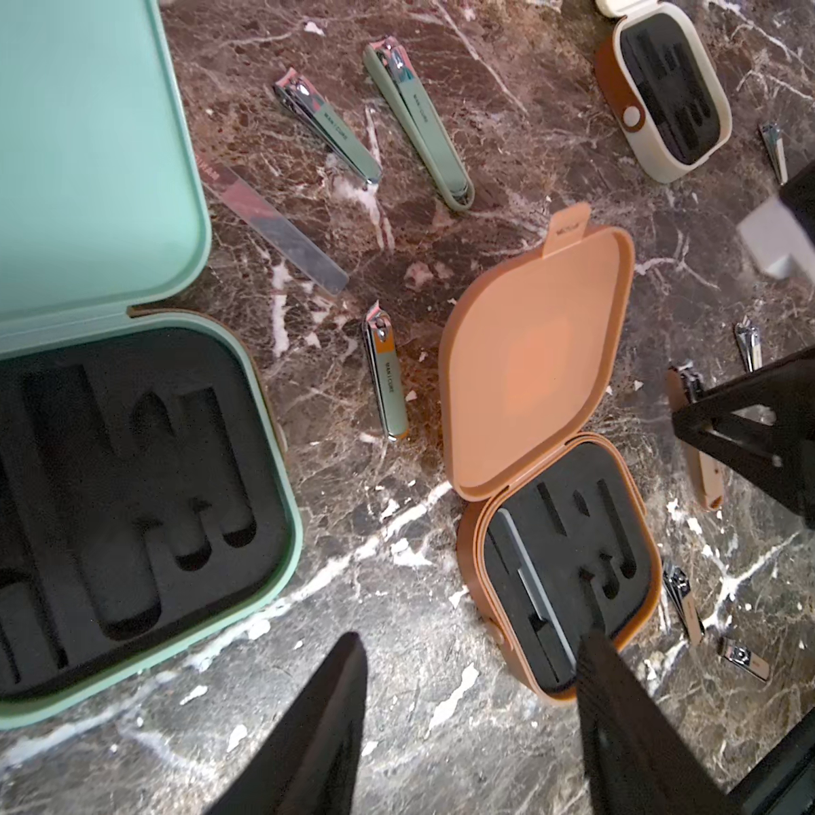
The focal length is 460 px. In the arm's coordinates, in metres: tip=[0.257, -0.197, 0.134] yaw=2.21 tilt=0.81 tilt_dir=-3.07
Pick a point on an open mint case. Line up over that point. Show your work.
Open mint case: at (4, 176)
Spot straight below the gripper: (330, 568)
Gap right in the image ≈ -0.108 m
Gap up in the image ≈ 0.114 m
Image right, in the arm's axes = (cos(yaw), sin(yaw)) = (cos(2.21), sin(2.21)) = (-0.597, 0.803)
Image up, in the arm's axes = (-sin(yaw), cos(yaw)) = (-0.803, -0.597)
Move = gap right × image right + gap up × image up = -0.108 × (-0.597, 0.803) + 0.114 × (-0.803, -0.597) = (-0.027, -0.155) m
New position = tip + move = (0.257, -0.197) + (-0.027, -0.155) = (0.230, -0.352) m
Length of the move = √((-0.027)² + (-0.155)²) = 0.157 m
Lined up already (within 0.02 m)? 0.157 ≥ 0.02, so no
